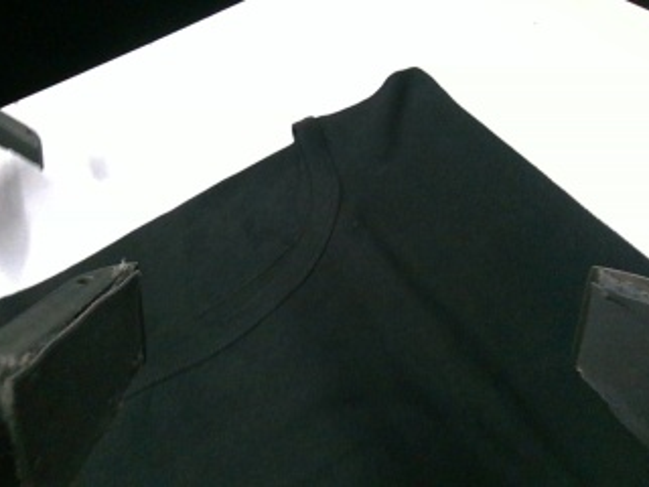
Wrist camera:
Where in the image can you see the collar?

(291, 254)

From where the camera stands, is the point at (165, 423) or the point at (98, 343) closer?

The point at (98, 343).

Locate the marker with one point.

No marker in this image.

What is the distance between the camera and the point at (236, 356) (cm)? Roughly is fine. Write numbers in words.

Twenty-two centimetres.

